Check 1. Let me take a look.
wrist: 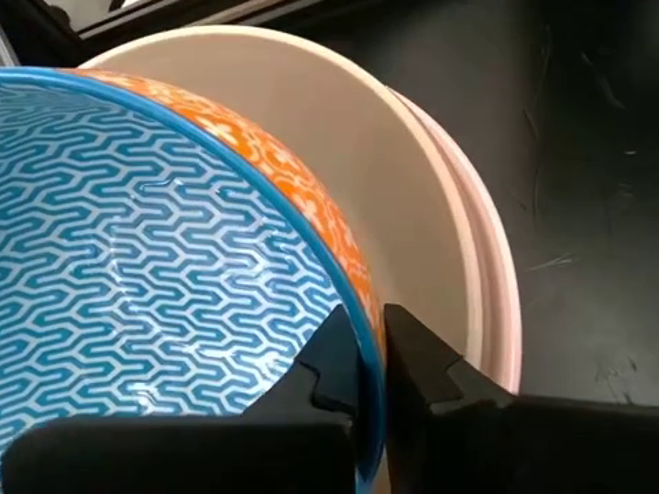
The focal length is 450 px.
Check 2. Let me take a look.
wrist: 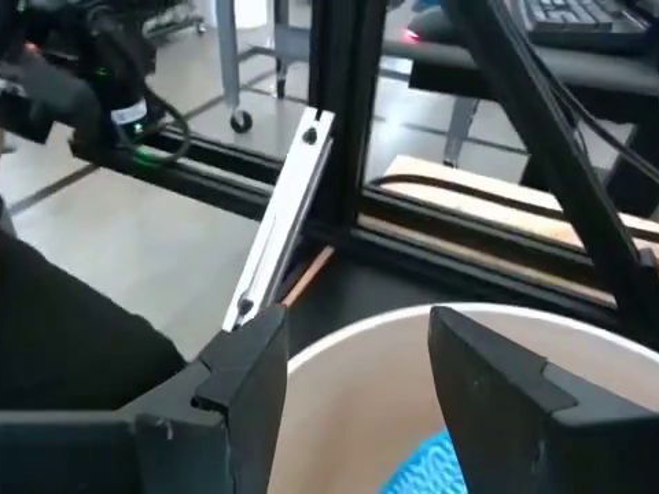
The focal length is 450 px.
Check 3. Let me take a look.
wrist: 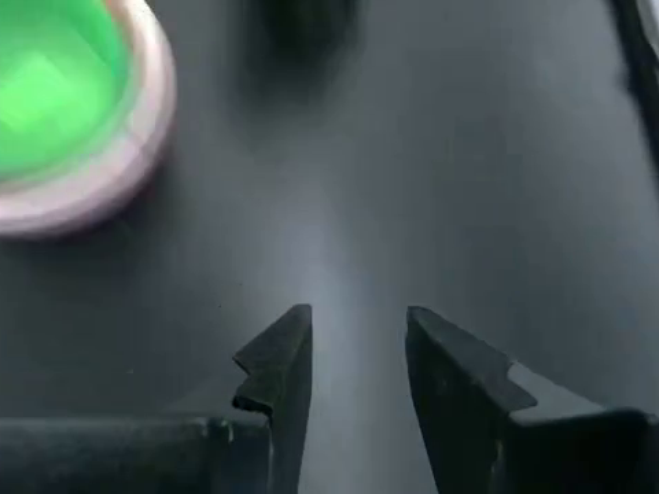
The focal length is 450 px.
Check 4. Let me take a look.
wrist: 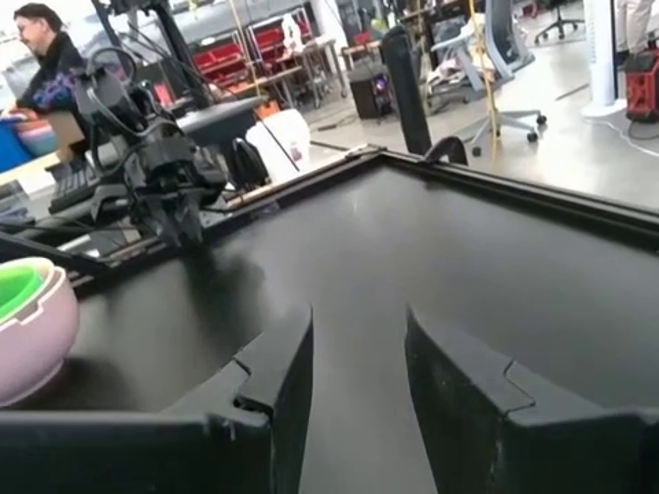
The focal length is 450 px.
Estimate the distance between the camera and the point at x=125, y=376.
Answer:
0.420 m.
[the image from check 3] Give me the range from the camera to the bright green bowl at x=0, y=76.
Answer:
0.277 m.
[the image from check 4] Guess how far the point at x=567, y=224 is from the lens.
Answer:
0.434 m.
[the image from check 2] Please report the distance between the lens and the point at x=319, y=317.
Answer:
0.289 m.
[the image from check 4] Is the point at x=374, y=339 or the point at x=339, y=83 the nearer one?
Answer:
The point at x=374, y=339.
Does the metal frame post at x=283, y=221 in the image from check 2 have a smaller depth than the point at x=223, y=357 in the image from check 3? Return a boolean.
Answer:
True
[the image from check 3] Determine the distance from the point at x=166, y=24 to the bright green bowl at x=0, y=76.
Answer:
0.182 m.
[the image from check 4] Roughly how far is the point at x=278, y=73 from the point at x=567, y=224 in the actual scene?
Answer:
4.330 m.
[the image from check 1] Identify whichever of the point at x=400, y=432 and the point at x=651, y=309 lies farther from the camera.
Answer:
The point at x=651, y=309.
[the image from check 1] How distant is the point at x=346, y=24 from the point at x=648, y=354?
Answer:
0.245 m.
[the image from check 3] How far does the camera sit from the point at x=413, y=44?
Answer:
0.483 m.
